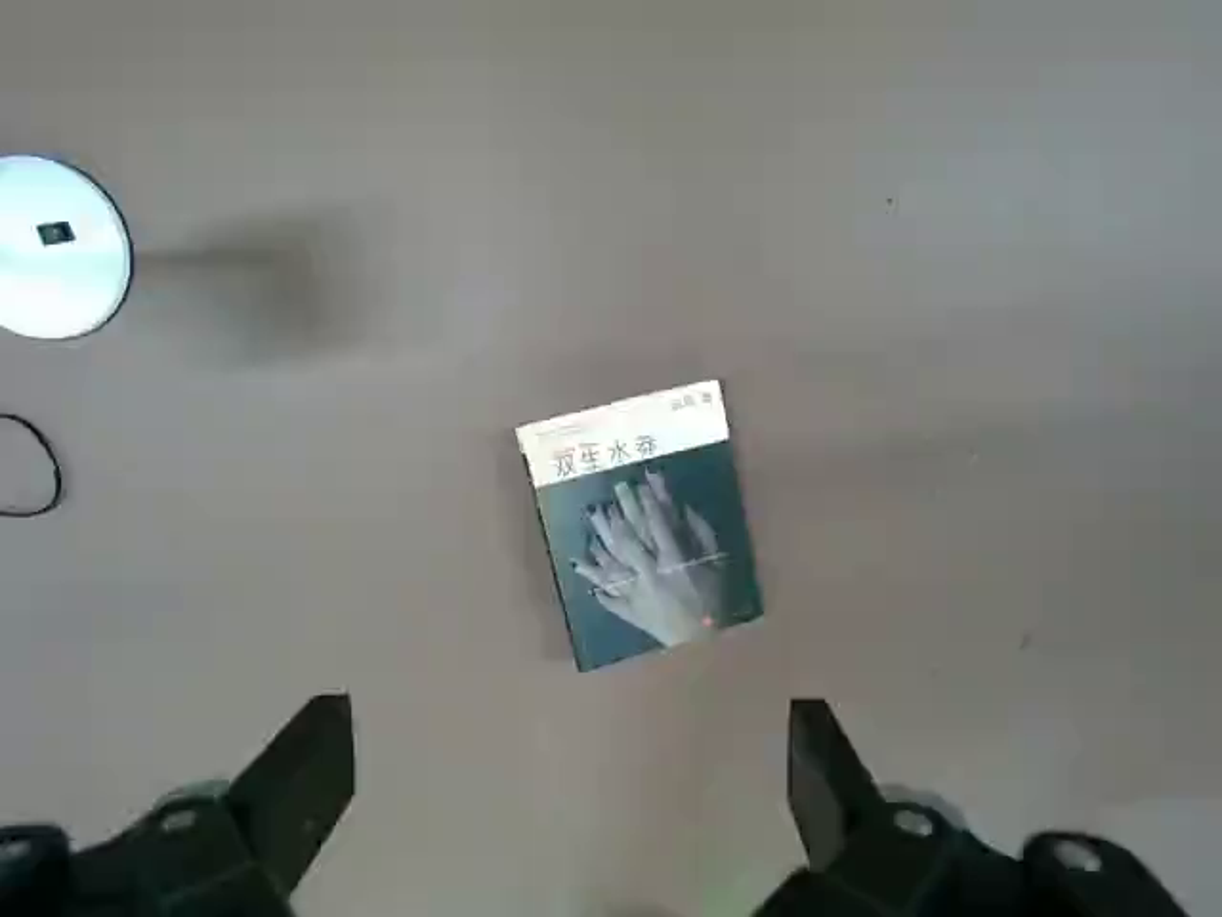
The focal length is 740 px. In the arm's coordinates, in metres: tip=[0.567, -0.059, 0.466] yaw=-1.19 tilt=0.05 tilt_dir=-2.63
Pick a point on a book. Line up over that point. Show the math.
Book: at (634, 476)
Spot straight below the gripper: (609, 438)
Offset right in the picture ≈ 0.020 m
Offset up in the picture ≈ -0.032 m
Picture right, in the arm's axes = (cos(yaw), sin(yaw)) = (cos(-1.19), sin(-1.19)) = (0.372, -0.928)
Picture up, in the arm's axes = (-sin(yaw), cos(yaw)) = (0.928, 0.372)
Move = offset right · picture right + offset up · picture up = 0.020 · (0.372, -0.928) + (-0.032) · (0.928, 0.372) = (-0.022, -0.030) m
Goal = tip + move = (0.567, -0.059) + (-0.022, -0.030) = (0.545, -0.089) m
Length of the move = √((-0.022)² + (-0.030)²) = 0.037 m
Lined up before the move (within 0.02 m)? 0.037 ≥ 0.02, so no
